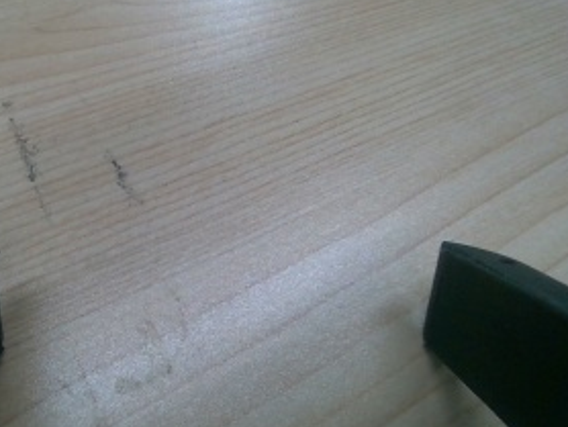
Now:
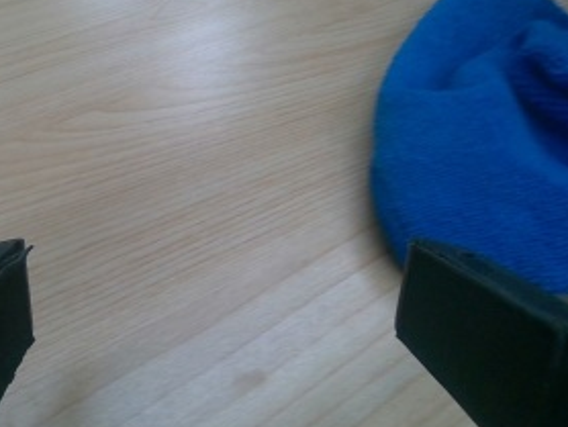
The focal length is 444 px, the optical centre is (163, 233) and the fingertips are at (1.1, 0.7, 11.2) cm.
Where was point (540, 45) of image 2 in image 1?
out of view
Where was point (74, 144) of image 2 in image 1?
[183, 8]
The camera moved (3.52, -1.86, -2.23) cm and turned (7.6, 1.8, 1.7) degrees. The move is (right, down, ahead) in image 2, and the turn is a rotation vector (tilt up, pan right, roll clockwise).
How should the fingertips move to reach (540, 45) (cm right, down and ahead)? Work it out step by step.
Match in image 1: out of view, so can't triangulate
Depth by eye ≈ 16.7 cm
Right of the camera ≈ 14.3 cm
Down from the camera ≈ -7.2 cm
From the fingertips = (right, down, depth) - fingertips = (14.3, -7.2, 16.7) - (1.1, 0.7, 11.2) = (13.2, -7.9, 5.5) cm
Between the fingers? no
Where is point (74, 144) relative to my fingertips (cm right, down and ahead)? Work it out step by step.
Match in image 1: (183, 8)
Lens distortion: small
With the camera's turn undone = (183, 8) rotated by (-7.6, -1.8, -1.7) degrees = (163, 78)
Disparity in x = 163 - 74 = 89 px
Pixels from centre = 163 - 163 = 0 px
Depth = (focal length * move right - pixels from centre * move ahead) / disparity = (444 * 3.52 - 0 * (-2.23)) / 89 = (1562.88 - 0) / 89 = 1562.88 / 89 = 17.6 cm
Right of the camera = (x - centre x) * depth / focal length = (74 - 163) * 17.6 / 444 = -3.5 cm
Down from the camera = (y - centre y) * depth / focal length = (144 - 233) * 17.6 / 444 = -3.5 cm
From the fingertips = (right, down, depth) - fingertips = (-3.5, -3.5, 17.6) - (1.1, 0.7, 11.2) = (-4.6, -4.2, 6.4) cm
Between the fingers? no
